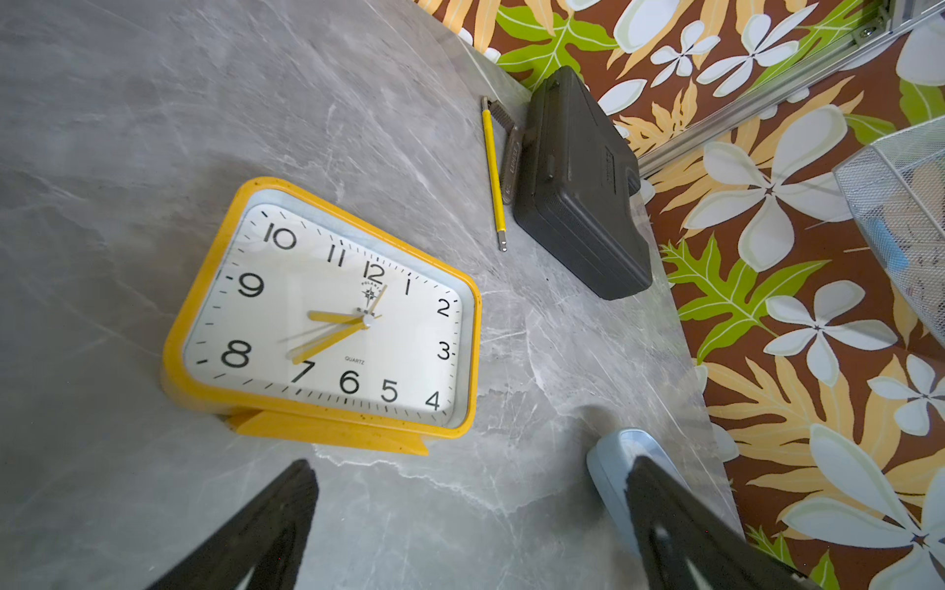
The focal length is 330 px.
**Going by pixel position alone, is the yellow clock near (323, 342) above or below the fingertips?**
above

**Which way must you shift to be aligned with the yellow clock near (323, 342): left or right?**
left

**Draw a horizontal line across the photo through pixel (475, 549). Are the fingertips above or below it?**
above

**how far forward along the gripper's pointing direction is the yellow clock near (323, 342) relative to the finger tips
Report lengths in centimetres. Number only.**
7.1

